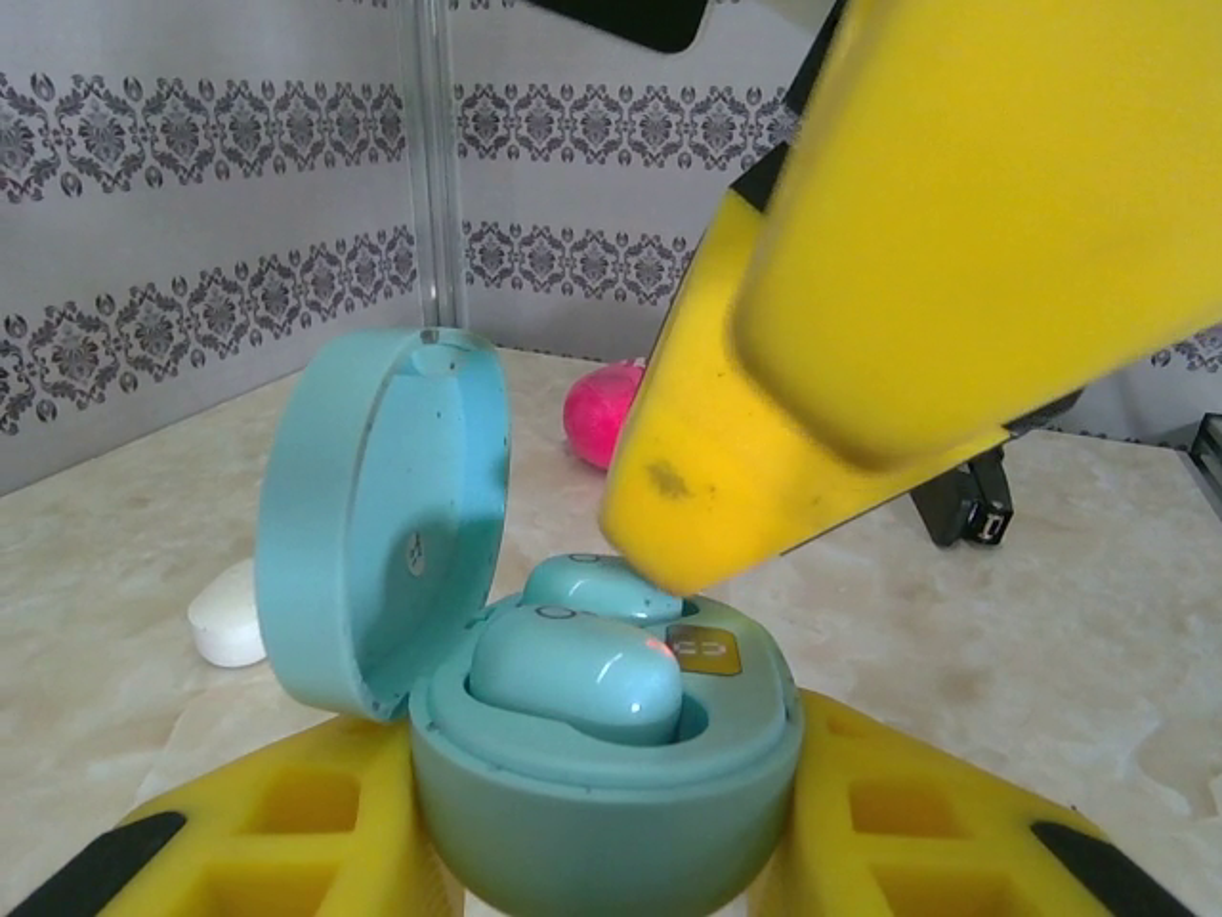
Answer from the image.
[INFO] est. length of the blue-green earbud @ (592, 673) (cm): 2
